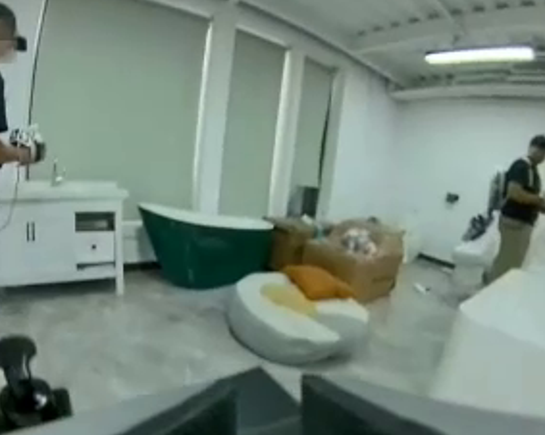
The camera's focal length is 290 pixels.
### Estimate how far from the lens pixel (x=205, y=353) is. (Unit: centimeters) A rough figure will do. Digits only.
150

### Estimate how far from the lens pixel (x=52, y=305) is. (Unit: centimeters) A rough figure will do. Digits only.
165

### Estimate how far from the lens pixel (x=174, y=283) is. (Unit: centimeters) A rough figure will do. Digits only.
235

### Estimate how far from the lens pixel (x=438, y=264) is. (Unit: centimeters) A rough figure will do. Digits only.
401

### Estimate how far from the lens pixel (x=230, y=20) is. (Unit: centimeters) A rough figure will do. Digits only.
263

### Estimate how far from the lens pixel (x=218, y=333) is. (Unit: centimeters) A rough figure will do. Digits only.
172

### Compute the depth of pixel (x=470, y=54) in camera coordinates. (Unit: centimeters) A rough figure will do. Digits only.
255

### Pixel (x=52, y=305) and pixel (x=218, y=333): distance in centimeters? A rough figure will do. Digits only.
119

